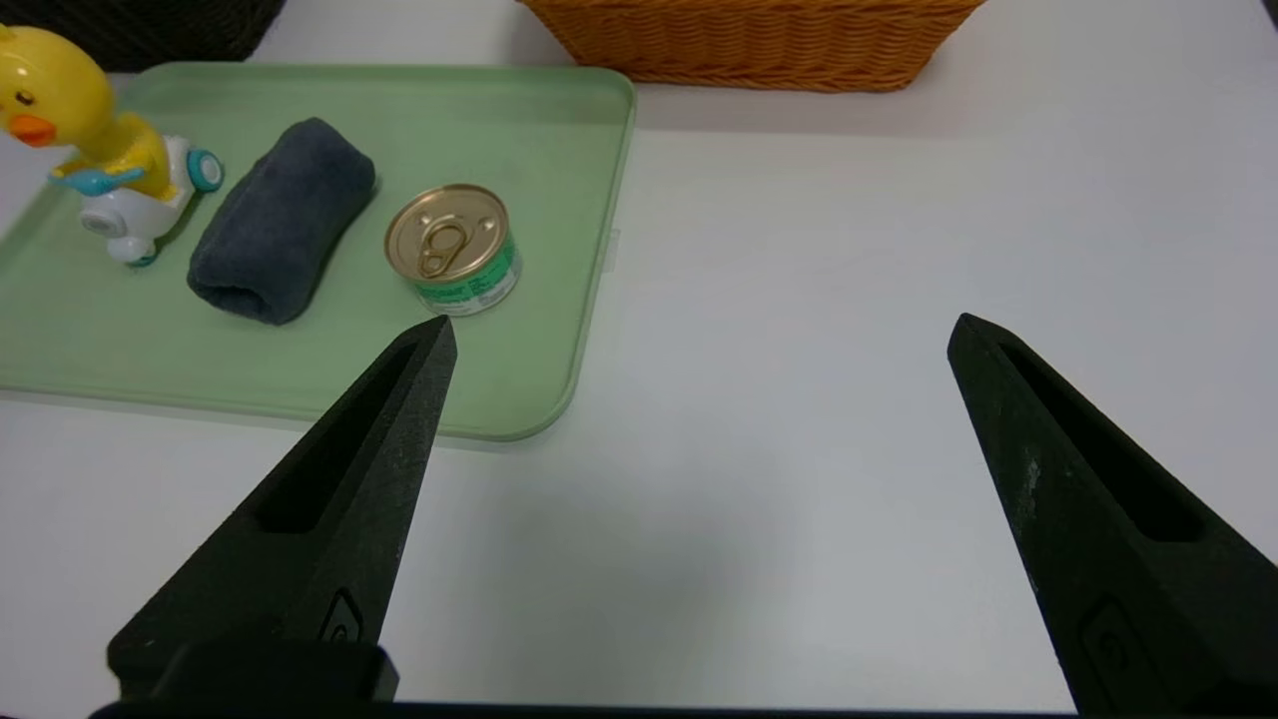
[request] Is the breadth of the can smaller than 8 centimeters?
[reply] Yes
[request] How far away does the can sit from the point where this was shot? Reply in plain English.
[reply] The depth is 33 centimeters.
